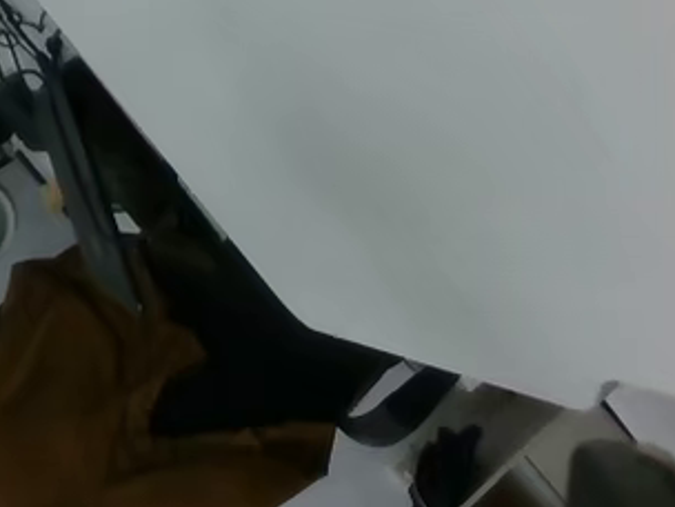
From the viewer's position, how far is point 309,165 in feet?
1.961

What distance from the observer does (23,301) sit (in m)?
2.274

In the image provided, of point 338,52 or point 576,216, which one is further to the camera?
point 338,52

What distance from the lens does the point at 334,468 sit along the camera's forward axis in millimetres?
3073

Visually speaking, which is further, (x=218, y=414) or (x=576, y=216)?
(x=218, y=414)

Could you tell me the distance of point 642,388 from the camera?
1.552 feet

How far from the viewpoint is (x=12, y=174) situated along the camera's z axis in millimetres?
2858

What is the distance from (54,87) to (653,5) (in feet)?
3.605

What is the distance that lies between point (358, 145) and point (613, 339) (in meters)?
0.125

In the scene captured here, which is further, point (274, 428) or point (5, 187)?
point (5, 187)

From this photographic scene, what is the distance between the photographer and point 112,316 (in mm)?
2234

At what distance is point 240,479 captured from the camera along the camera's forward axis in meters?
2.254

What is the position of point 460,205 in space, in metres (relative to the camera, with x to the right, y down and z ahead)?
(0.043, -0.017, 0.479)

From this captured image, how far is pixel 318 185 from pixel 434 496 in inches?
94.48

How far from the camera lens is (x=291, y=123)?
1.875ft

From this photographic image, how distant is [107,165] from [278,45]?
0.847 m

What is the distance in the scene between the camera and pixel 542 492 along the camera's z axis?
9.787 feet

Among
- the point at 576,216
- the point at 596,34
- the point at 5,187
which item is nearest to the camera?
the point at 596,34

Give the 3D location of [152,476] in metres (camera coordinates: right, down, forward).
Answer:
(-0.305, 0.368, 2.231)

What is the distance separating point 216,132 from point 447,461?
7.589 ft

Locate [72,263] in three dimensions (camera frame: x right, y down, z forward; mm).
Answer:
(-458, 19, 2309)

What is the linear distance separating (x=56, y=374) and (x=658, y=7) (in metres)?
2.006

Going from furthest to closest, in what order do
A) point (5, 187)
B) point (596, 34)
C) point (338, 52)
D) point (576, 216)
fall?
1. point (5, 187)
2. point (338, 52)
3. point (576, 216)
4. point (596, 34)
